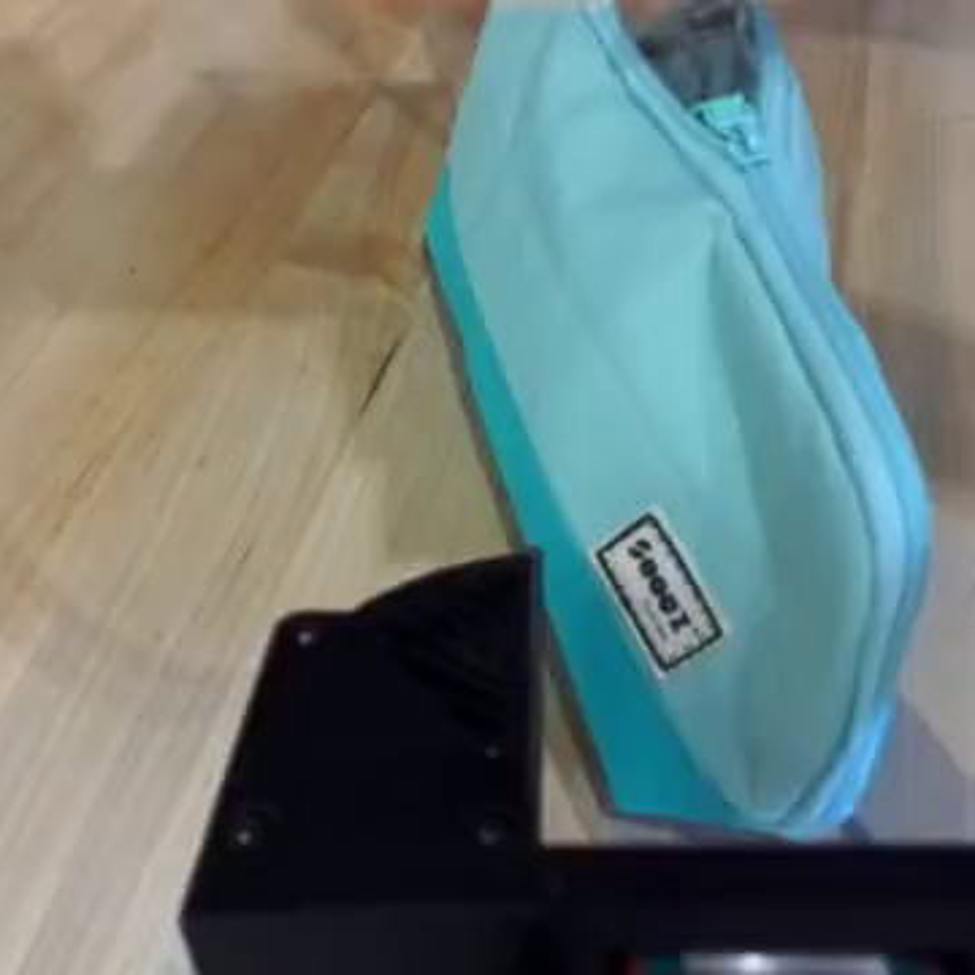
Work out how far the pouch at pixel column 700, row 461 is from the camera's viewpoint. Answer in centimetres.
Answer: 21.6 centimetres.
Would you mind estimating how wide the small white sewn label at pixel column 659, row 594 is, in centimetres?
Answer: 1.9 centimetres.
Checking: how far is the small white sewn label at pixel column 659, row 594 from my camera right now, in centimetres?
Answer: 21.7 centimetres.
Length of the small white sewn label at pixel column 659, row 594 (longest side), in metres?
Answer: 0.032 metres.
